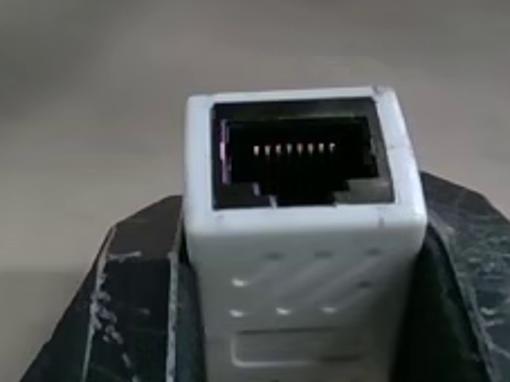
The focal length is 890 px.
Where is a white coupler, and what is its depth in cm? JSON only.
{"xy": [299, 246], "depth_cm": 7.7}
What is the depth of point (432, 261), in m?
0.076
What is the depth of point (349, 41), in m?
0.149
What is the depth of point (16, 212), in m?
0.119
